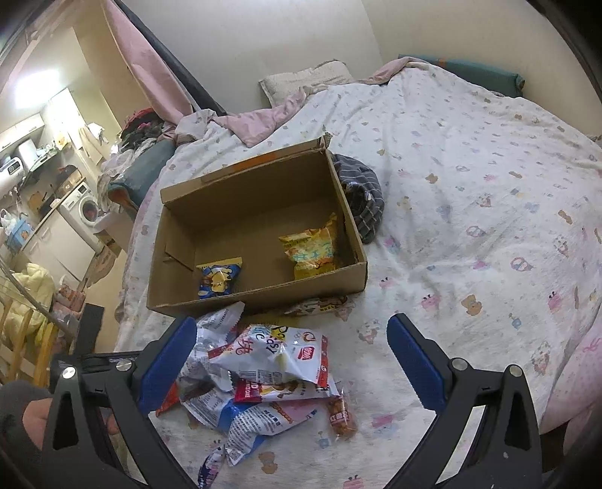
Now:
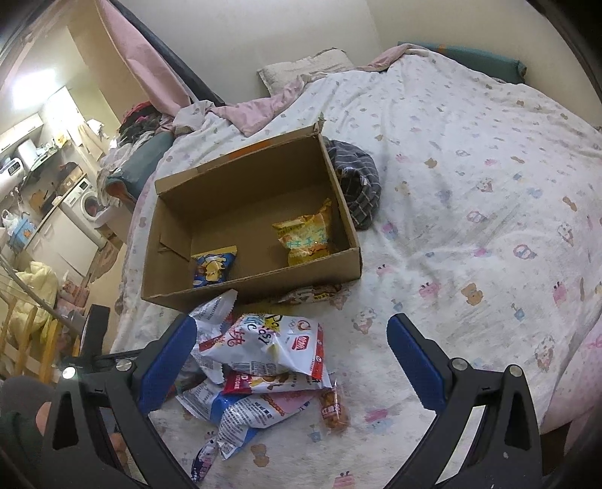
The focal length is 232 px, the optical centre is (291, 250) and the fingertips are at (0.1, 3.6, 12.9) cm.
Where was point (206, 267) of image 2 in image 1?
[212, 278]
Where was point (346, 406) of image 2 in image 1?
[352, 412]
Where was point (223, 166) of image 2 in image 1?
[230, 178]
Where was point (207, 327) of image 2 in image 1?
[214, 337]
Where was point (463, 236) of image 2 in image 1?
[463, 250]
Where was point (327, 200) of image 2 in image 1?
[333, 215]
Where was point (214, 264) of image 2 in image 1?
[220, 275]
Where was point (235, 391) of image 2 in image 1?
[245, 399]
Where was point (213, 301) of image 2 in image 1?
[221, 312]
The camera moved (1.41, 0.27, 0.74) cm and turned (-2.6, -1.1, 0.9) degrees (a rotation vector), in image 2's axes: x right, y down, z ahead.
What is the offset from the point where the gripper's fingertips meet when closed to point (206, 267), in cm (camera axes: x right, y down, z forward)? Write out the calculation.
In image 1: (212, 278)
Lens distortion: small
Without the rotation = (212, 278) rotated by (2.6, 1.1, -0.9) degrees = (218, 268)
Disparity in x = 218 - 206 = 12 px
Pixels from centre = 218 - 291 = -73 px
Depth = (focal length * move right - pixels from centre * move ahead) / disparity = (232 * 1.41 - (-73) * 0.74) / 12 = (327.12 - (-54.02)) / 12 = 381.14 / 12 = 31.8 cm
Right of the camera ≈ -12.2 cm
Down from the camera ≈ 2.4 cm
From the fingertips = (right, down, depth) - fingertips = (-12.2, 2.4, 31.8) - (0.1, 3.6, 12.9) = (-12.3, -1.2, 18.9) cm
Between the fingers? no
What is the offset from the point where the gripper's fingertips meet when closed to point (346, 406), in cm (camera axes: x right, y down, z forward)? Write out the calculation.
In image 1: (352, 412)
Lens distortion: too large to triangulate
Estimated depth ≈ 17.7 cm
Right of the camera ≈ 5.1 cm
Down from the camera ≈ 14.5 cm
From the fingertips = (right, down, depth) - fingertips = (5.1, 14.5, 17.7) - (0.1, 3.6, 12.9) = (5.0, 10.9, 4.8) cm
Between the fingers? no
